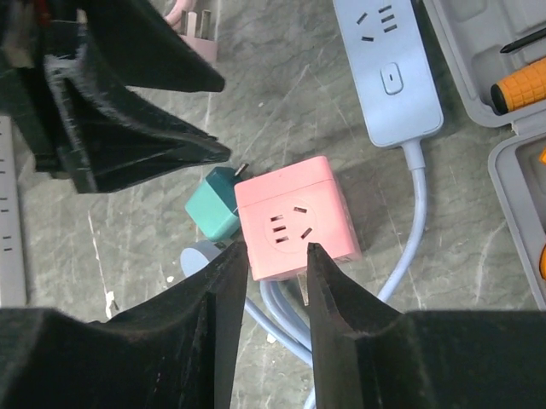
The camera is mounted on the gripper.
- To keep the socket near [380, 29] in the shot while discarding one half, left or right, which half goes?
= left
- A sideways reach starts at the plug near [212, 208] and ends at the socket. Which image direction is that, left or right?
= right
